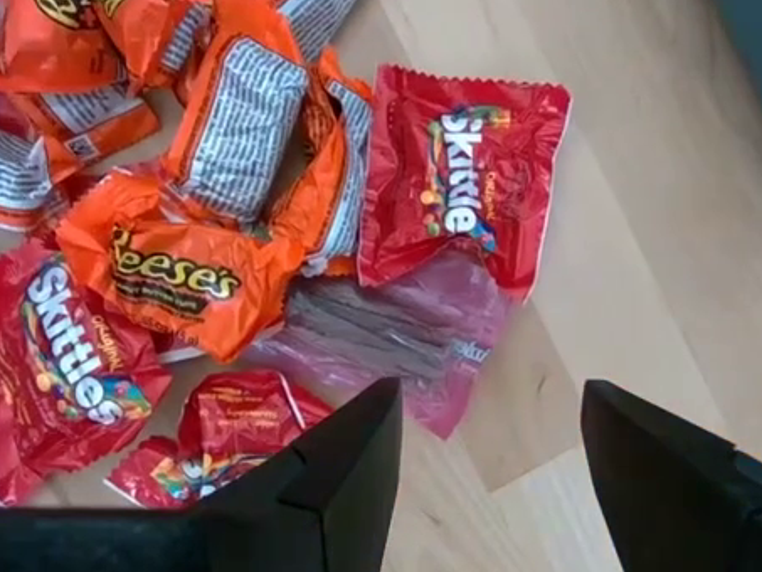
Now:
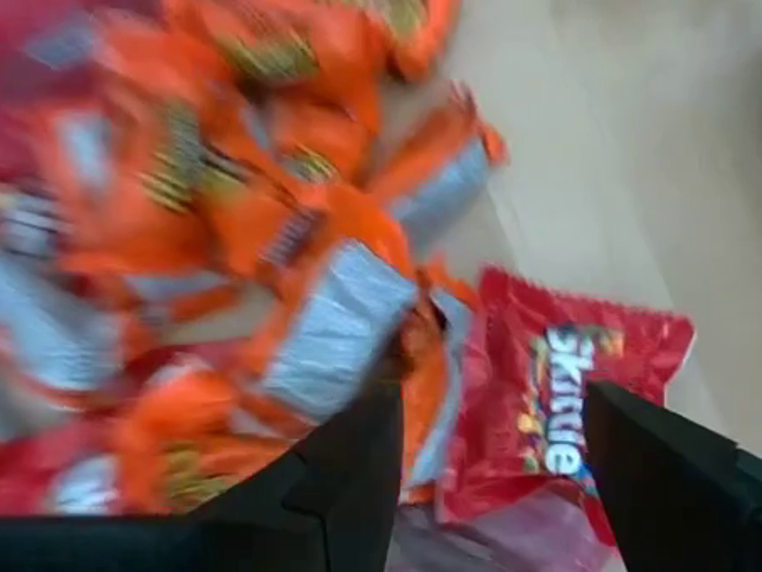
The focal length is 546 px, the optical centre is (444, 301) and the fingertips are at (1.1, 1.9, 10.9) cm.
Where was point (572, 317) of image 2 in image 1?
[463, 101]
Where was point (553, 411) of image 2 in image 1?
[451, 184]
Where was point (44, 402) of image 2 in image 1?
out of view
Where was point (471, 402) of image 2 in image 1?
[380, 188]
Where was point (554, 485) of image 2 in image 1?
[454, 243]
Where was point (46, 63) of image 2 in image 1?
out of view
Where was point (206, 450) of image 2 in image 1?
[138, 230]
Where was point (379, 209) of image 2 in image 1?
[265, 5]
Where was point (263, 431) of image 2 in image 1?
[192, 221]
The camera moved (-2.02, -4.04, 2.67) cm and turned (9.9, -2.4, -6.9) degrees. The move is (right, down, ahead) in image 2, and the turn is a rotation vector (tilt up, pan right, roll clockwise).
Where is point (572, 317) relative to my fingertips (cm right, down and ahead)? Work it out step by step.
Match in image 1: (463, 101)
Lens distortion: small
With the camera's turn undone = (463, 101) rotated by (-9.9, 2.4, 6.9) degrees = (502, 207)
Disparity in y = 207 - 317 = -110 px
Pixels from centre = 207 - 301 = -94 px
Depth = (focal length * move down - pixels from centre * move ahead) / disparity = (546 * (-4.04) - (-94) * 2.67) / (-110) = (-2205.84 - (-250.98)) / (-110) = -1954.86 / (-110) = 17.8 cm
Right of the camera = (x - centre x) * depth / focal length = (572 - 444) * 17.8 / 546 = 4.2 cm
Down from the camera = (y - centre y) * depth / focal length = (317 - 301) * 17.8 / 546 = 0.5 cm
Offset = (right, down, depth) - fingertips = (4.2, 0.5, 17.8) - (1.1, 1.9, 10.9) = (3.1, -1.4, 6.9) cm
If I closed now, would that point be between the fingertips? no
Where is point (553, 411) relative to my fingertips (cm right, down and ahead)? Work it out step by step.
Match in image 1: (451, 184)
Lens distortion: small
With the camera's turn undone = (451, 184) rotated by (-9.9, 2.4, 6.9) degrees = (482, 283)
Disparity in y = 283 - 411 = -128 px
Pixels from centre = 283 - 301 = -18 px
Depth = (focal length * move down - pixels from centre * move ahead) / disparity = (546 * (-4.04) - (-18) * 2.67) / (-128) = (-2205.84 - (-48.06)) / (-128) = -2157.78 / (-128) = 16.9 cm
Right of the camera = (x - centre x) * depth / focal length = (553 - 444) * 16.9 / 546 = 3.4 cm
Down from the camera = (y - centre y) * depth / focal length = (411 - 301) * 16.9 / 546 = 3.4 cm
Offset = (right, down, depth) - fingertips = (3.4, 3.4, 16.9) - (1.1, 1.9, 10.9) = (2.3, 1.5, 6.0) cm
If I closed now, would that point be between the fingertips? no
